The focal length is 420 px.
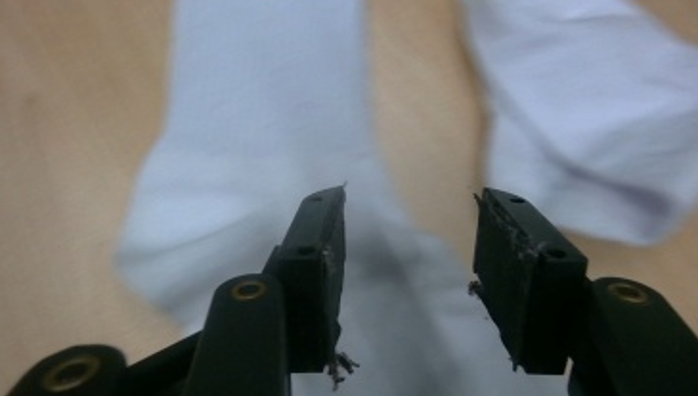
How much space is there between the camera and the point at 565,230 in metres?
0.146

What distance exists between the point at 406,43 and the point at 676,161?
114 mm

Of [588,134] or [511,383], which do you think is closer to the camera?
[511,383]

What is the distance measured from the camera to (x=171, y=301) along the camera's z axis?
5.06 inches

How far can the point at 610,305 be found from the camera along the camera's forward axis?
64 mm

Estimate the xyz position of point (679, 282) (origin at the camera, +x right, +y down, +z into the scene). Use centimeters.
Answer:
(12.1, 3.1, 14.4)

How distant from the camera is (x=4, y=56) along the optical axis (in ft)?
0.497

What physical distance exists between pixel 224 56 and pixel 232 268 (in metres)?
0.078

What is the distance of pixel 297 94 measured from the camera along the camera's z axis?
0.152 metres

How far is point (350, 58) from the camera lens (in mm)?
159

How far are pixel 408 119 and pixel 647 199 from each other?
95 millimetres

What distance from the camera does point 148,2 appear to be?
0.533 feet

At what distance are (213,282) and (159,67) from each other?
8.2 cm

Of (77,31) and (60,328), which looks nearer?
(60,328)

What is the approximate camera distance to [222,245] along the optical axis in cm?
13.3

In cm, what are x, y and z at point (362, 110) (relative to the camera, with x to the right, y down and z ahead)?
(0.5, -3.2, 15.3)

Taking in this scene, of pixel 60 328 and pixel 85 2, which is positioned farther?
pixel 85 2

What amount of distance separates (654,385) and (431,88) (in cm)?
13.0

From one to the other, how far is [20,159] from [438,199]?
14.0cm

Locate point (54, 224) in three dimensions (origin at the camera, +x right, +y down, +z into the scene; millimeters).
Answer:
(-93, 9, 135)

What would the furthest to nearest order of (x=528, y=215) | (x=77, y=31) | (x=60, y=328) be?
(x=77, y=31) > (x=60, y=328) > (x=528, y=215)

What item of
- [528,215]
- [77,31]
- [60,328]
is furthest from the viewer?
[77,31]

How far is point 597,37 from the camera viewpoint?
174 millimetres
